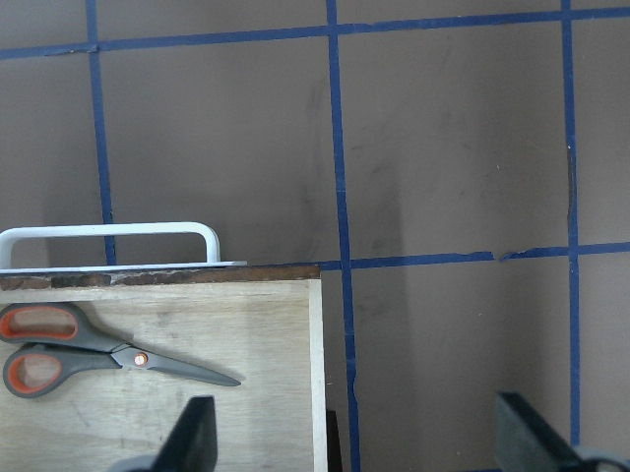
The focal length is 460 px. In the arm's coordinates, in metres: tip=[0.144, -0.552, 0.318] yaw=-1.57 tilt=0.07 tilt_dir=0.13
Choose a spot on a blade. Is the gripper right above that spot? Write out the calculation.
Blade: pixel (130, 356)
Spot straight below the gripper: (332, 285)
Gap right in the picture ≈ -0.165 m
Gap up in the picture ≈ -0.038 m
Picture right, in the arm's axes = (cos(yaw), sin(yaw)) = (cos(-1.57), sin(-1.57)) = (0.001, -1.000)
Picture up, in the arm's axes = (-sin(yaw), cos(yaw)) = (1.000, 0.001)
Move = gap right * picture right + gap up * picture up = -0.165 * (0.001, -1.000) + (-0.038) * (1.000, 0.001) = (-0.038, 0.165) m
Target = tip + move = (0.144, -0.552) + (-0.038, 0.165) = (0.106, -0.387) m
Distance to move = sqrt((-0.038)^2 + 0.165^2) = 0.169 m
Lined up (within 0.02 m)? 0.169 >= 0.02, so no
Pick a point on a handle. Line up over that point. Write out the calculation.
Handle: pixel (10, 236)
Spot straight below the gripper: (332, 285)
Gap right in the picture ≈ -0.240 m
Gap up in the picture ≈ 0.060 m
Picture right, in the arm's axes = (cos(yaw), sin(yaw)) = (cos(-1.57), sin(-1.57)) = (0.001, -1.000)
Picture up, in the arm's axes = (-sin(yaw), cos(yaw)) = (1.000, 0.001)
Move = gap right * picture right + gap up * picture up = -0.240 * (0.001, -1.000) + 0.060 * (1.000, 0.001) = (0.060, 0.240) m
Target = tip + move = (0.144, -0.552) + (0.060, 0.240) = (0.204, -0.312) m
Distance to move = sqrt(0.060^2 + 0.240^2) = 0.247 m
Lined up already (within 0.02 m)? 0.247 >= 0.02, so no
